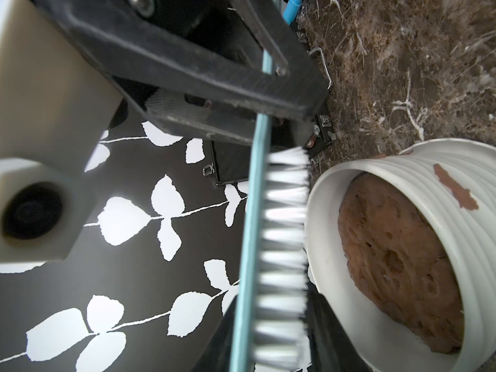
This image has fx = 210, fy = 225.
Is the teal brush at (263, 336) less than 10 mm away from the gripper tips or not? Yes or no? no
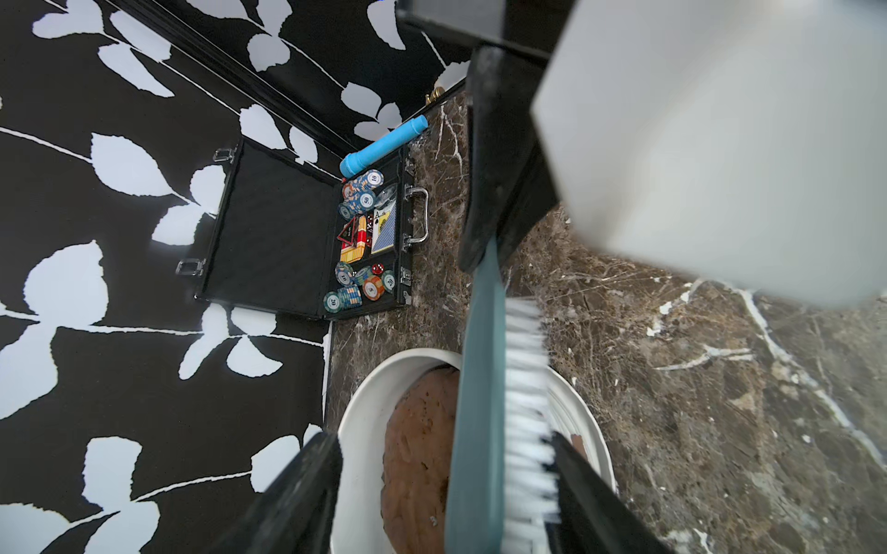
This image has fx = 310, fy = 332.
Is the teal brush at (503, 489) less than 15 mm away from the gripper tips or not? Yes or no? no
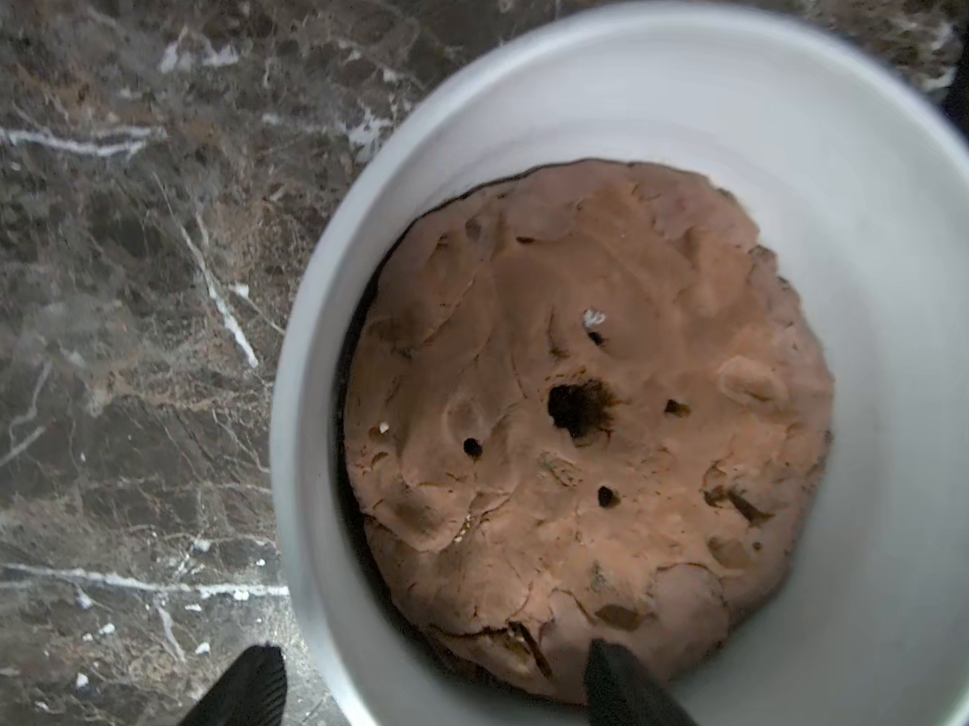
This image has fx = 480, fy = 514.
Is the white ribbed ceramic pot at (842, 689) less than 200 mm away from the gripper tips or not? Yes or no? yes
